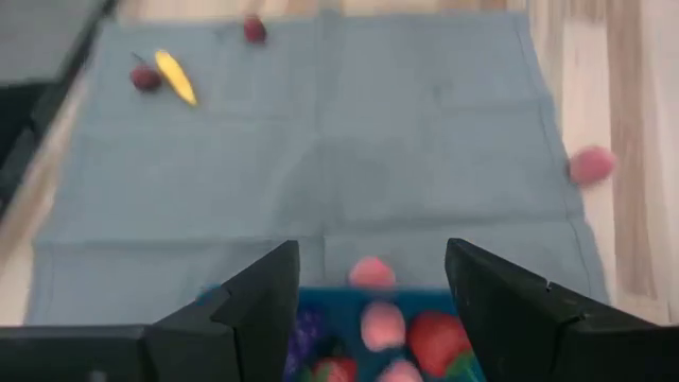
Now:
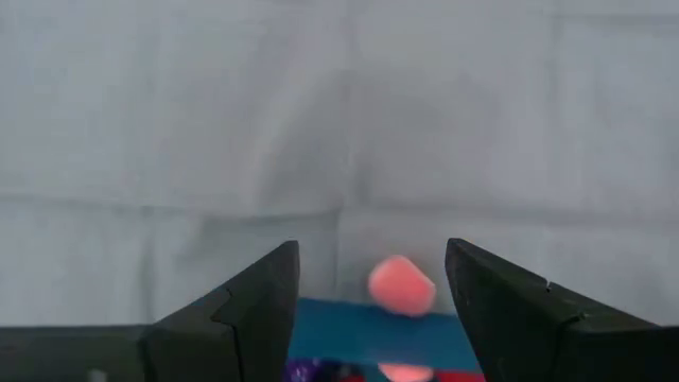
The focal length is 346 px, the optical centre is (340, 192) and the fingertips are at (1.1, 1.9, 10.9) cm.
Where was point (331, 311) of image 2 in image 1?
[324, 295]
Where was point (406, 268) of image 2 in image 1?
[375, 261]
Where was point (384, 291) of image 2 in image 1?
[360, 281]
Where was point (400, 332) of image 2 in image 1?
[374, 309]
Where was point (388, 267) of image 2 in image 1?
[362, 265]
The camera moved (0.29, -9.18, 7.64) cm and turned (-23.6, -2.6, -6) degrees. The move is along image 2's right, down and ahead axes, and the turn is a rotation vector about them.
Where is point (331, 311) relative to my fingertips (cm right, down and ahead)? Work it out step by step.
Match in image 1: (324, 295)
Lens distortion: small
Corrected for the turn = (324, 295) rotated by (23.6, 2.6, 6) degrees = (337, 148)
Parallax in y = 148 - 311 = -163 px
Pixels from centre = 148 - 192 = -44 px
Depth = (focal length * move down - pixels from centre * move ahead) / parallax = (346 * (-9.18) - (-44) * 7.64) / (-163) = (-3176.28 - (-336.16)) / (-163) = -2840.12 / (-163) = 17.4 cm
Right of the camera = (x - centre x) * depth / focal length = (331 - 340) * 17.4 / 346 = -0.5 cm
Down from the camera = (y - centre y) * depth / focal length = (311 - 192) * 17.4 / 346 = 6.0 cm
From the fingertips = (right, down, depth) - fingertips = (-0.5, 6.0, 17.4) - (1.1, 1.9, 10.9) = (-1.6, 4.1, 6.5) cm
Is that point where the fingertips would close? no
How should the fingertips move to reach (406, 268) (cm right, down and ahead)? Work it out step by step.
Match in image 1: (375, 261)
Lens distortion: small
Corrected for the turn = (375, 261) rotated by (23.6, 2.6, 6) degrees = (391, 121)
Parallax in y = 121 - 268 = -147 px
Pixels from centre = 121 - 192 = -71 px
Depth = (focal length * move down - pixels from centre * move ahead) / parallax = (346 * (-9.18) - (-71) * 7.64) / (-147) = (-3176.28 - (-542.44)) / (-147) = -2633.84 / (-147) = 17.9 cm
Right of the camera = (x - centre x) * depth / focal length = (406 - 340) * 17.9 / 346 = 3.4 cm
Down from the camera = (y - centre y) * depth / focal length = (268 - 192) * 17.9 / 346 = 3.9 cm
From the fingertips = (right, down, depth) - fingertips = (3.4, 3.9, 17.9) - (1.1, 1.9, 10.9) = (2.3, 2.0, 7.0) cm
Is that point where the fingertips would close? no
